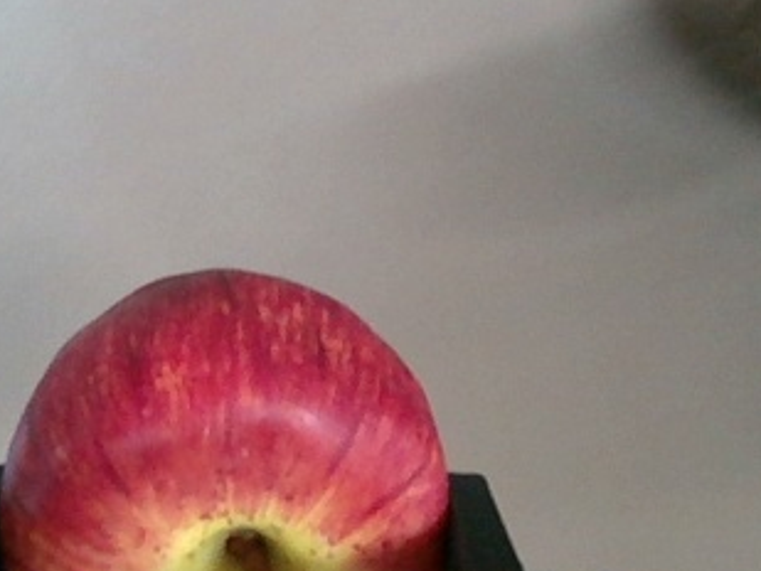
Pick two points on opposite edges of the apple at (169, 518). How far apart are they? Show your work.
Real size ~ 6.3 cm
Edges: (1, 518), (444, 518)
Size in pixels = 444 - 1 = 443 px
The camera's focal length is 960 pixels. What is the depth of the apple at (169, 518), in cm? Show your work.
Distance from the camera = focal length * real size / size in pixels = 960 * 6.3 / 443 = 13.7 cm
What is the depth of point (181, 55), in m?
0.371
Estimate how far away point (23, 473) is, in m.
0.131
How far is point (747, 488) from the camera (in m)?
0.422
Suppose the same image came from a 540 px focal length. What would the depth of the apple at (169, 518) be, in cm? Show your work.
Distance from the camera = focal length * real size / size in pixels = 540 * 6.3 / 443 = 7.7 cm
